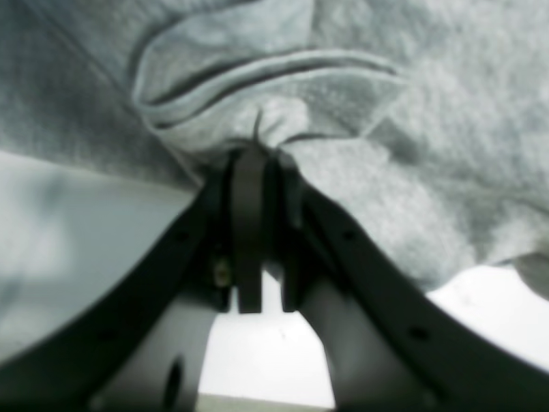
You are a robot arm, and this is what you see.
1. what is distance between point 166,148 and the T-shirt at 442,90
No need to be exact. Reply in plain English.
Taking depth into account, point 166,148 and the T-shirt at 442,90 are 90 millimeters apart.
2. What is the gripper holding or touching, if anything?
A piece of grey fabric
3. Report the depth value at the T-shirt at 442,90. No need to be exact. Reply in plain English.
The image puts the T-shirt at 442,90 at a depth of 121 millimeters.
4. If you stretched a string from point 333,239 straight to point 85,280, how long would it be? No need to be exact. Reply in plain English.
Measured in 3D, the distance from point 333,239 to point 85,280 is 102 millimeters.
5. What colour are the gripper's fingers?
The gripper's fingers are black.
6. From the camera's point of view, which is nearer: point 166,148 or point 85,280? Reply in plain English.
Of the two, point 166,148 and point 85,280, the one nearest the camera is point 166,148.
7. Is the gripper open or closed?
The gripper's fingers are closed, or nearly so.
